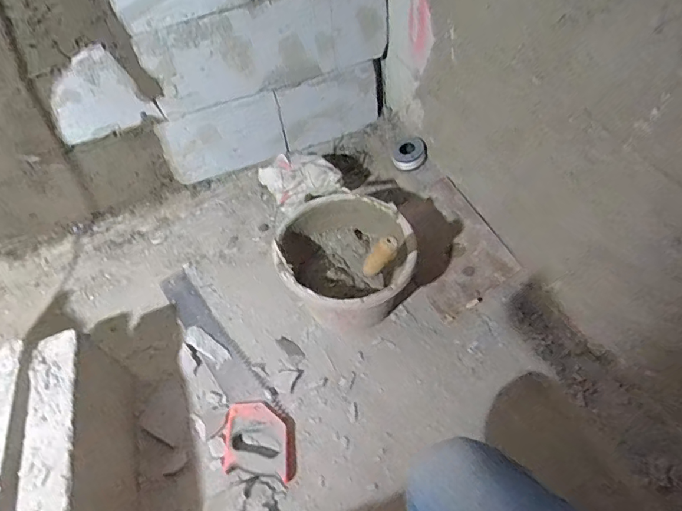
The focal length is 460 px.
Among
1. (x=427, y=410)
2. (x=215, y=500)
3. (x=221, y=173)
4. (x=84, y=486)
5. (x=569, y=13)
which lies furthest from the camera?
(x=221, y=173)

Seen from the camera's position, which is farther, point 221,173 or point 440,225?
point 221,173

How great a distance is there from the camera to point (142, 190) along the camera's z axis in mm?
1227

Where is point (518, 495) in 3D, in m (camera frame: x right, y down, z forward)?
(0.198, 0.268, 0.517)

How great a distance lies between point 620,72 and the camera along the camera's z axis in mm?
578

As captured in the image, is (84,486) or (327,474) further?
(327,474)

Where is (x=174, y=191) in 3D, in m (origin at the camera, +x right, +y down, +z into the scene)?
(-0.452, -0.175, 1.258)

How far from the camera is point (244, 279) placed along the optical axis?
1.107 m

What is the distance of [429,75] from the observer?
41.52 inches

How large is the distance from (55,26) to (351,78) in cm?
67.4

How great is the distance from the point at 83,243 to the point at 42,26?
0.512m

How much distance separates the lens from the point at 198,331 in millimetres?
1018

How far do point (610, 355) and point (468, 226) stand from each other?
39.5 centimetres

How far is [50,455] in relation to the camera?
2.226 feet

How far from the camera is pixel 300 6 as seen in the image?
1047 mm

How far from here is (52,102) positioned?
1002 millimetres

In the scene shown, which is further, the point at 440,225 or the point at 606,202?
the point at 440,225

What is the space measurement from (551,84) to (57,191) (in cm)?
112.0

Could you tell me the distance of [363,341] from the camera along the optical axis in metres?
0.982

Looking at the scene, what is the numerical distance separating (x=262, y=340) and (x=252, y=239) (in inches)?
11.63

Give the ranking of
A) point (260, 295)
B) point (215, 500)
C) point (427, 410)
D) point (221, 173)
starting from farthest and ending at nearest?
point (221, 173), point (260, 295), point (427, 410), point (215, 500)

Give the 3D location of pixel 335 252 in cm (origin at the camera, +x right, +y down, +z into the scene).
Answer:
(-1.3, -0.6, 100.4)

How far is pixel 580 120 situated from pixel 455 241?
427 millimetres
